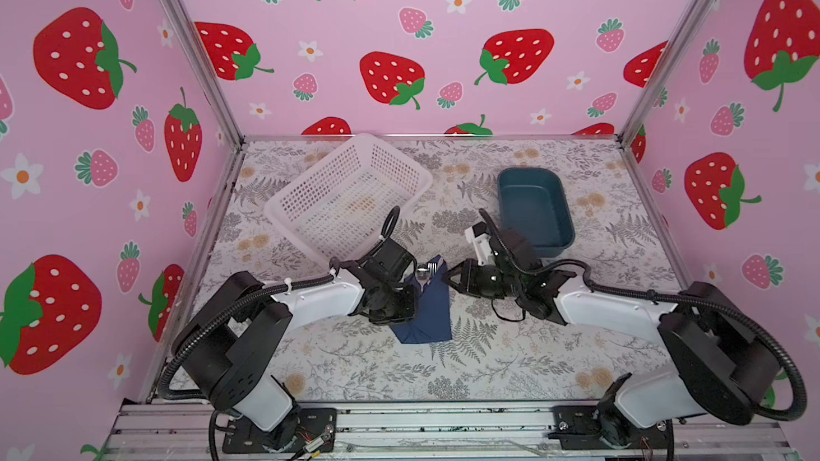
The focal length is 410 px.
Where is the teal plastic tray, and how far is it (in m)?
(534, 208), 1.108 m
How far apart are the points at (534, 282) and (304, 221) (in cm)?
60.2
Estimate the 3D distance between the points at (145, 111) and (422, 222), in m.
0.67
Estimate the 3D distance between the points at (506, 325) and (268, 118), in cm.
87.4
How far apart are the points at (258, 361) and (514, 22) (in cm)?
91.0
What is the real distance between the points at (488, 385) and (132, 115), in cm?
88.8
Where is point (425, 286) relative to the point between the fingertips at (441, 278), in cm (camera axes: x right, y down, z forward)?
-3.2, 3.7, 7.3
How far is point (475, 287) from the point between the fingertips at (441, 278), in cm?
10.3
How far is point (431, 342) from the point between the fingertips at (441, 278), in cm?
13.6
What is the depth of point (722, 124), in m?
0.90
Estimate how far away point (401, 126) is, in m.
1.25
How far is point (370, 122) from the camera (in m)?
1.24
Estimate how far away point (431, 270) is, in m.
0.96
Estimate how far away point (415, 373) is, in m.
0.82
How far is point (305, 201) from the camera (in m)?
1.06
